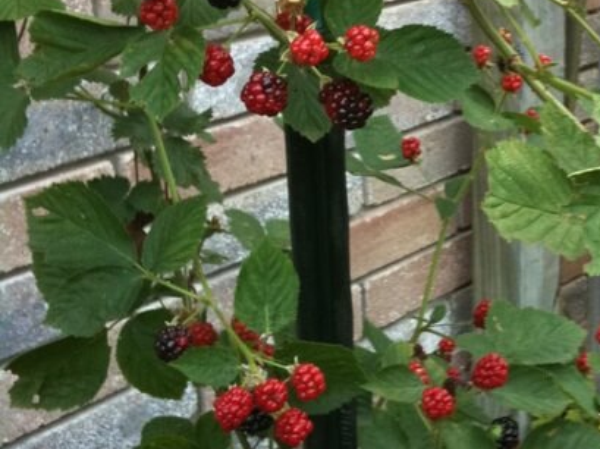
> Does the green leaf at (81, 258) measure less than 0.2 m from side to side?
1: No
2: Yes
2
> which one is more distant the red brick at (411, 282) or the cluster of berries at (273, 404)
1: the cluster of berries
2: the red brick
2
